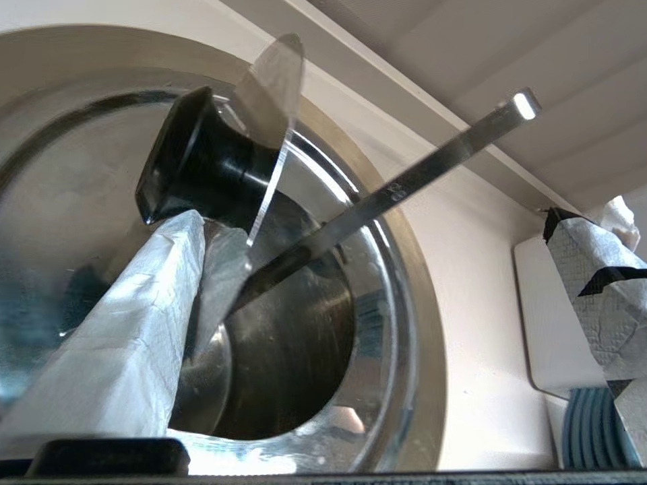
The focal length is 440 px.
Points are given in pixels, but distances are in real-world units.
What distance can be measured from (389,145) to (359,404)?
19.8cm

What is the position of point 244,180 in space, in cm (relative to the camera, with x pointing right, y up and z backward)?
(-2.2, 1.7, -12.4)

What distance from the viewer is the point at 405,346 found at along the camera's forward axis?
0.831 ft

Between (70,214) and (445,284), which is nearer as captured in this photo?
(70,214)

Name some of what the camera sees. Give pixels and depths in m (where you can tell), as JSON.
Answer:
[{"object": "round shiny stainless lid", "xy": [277, 87]}, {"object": "countertop well", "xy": [418, 324], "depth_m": 0.268}]

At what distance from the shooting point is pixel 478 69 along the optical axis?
327mm

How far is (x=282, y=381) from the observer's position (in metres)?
0.20

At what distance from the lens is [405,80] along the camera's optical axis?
1.076ft

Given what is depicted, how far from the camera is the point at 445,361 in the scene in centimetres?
27.4

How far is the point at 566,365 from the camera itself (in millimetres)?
317

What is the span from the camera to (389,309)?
0.26m

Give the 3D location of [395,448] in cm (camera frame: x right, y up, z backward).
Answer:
(3.8, -10.8, -22.4)

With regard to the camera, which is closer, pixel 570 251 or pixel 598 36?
pixel 570 251

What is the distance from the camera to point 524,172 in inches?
16.29

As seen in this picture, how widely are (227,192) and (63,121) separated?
0.326 ft

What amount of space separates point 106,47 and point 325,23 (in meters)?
0.14

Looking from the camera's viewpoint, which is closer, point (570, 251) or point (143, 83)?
point (570, 251)

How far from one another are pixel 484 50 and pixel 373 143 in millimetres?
106
